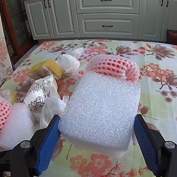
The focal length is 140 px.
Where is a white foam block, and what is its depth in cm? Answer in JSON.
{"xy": [101, 110], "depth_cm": 11.4}
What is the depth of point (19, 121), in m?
0.18
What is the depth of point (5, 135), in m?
0.16
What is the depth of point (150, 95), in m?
0.26
